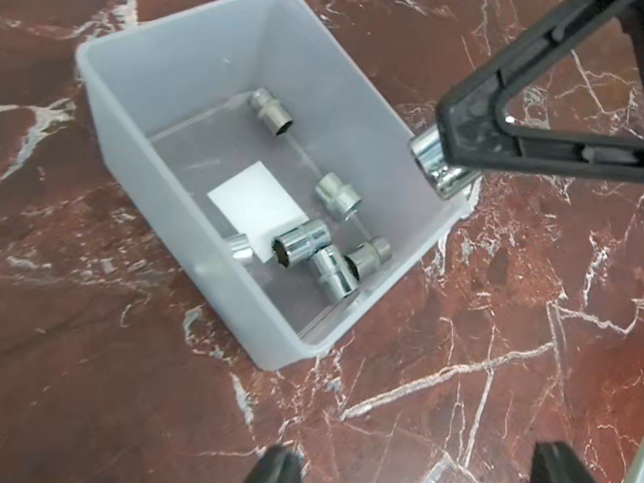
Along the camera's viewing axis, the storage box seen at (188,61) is 0.257 m out.
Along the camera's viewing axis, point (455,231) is 0.328 m out.
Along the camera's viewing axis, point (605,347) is 0.331 m out.
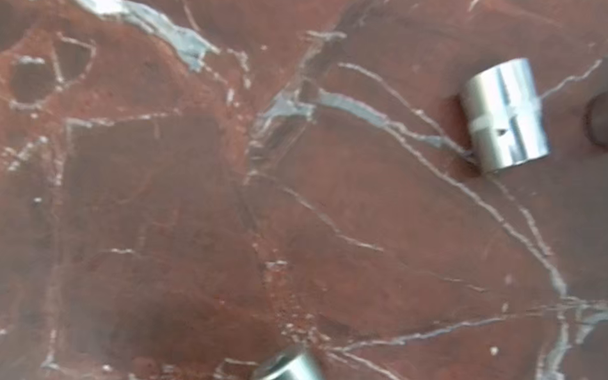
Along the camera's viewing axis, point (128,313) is 0.098 m out.
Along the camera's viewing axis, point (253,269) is 0.106 m out.
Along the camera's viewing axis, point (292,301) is 0.105 m out.
